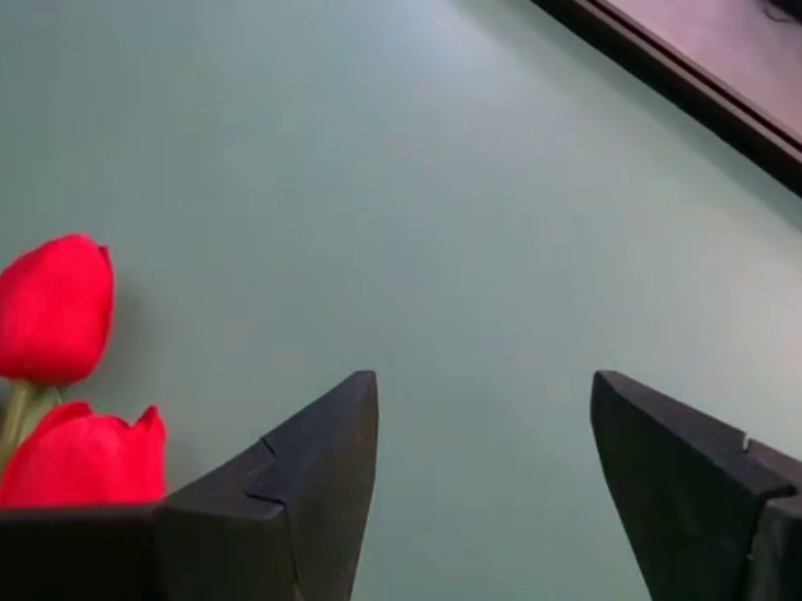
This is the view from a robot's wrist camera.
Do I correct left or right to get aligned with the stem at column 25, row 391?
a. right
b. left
b.
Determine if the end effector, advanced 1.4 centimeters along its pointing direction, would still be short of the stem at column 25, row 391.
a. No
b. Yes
b.
